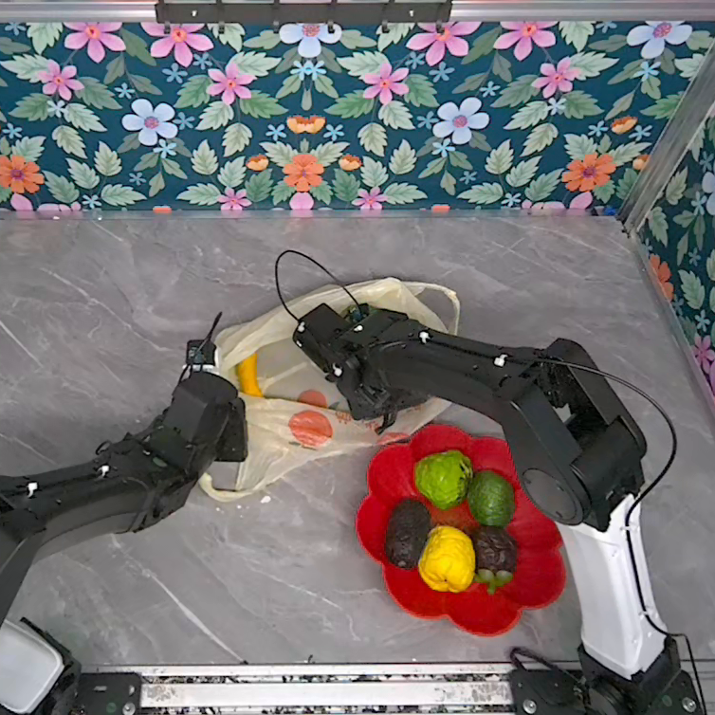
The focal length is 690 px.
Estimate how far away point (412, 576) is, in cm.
82.1
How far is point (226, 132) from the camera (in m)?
1.142
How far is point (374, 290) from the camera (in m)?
0.976
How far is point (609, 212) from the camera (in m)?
1.257
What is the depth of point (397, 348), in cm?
69.9
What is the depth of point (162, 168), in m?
1.198
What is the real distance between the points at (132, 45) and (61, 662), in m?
0.790
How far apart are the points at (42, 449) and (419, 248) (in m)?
0.681
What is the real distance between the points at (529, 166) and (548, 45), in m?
0.235
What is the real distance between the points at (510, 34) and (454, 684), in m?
0.852
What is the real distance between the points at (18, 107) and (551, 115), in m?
0.852
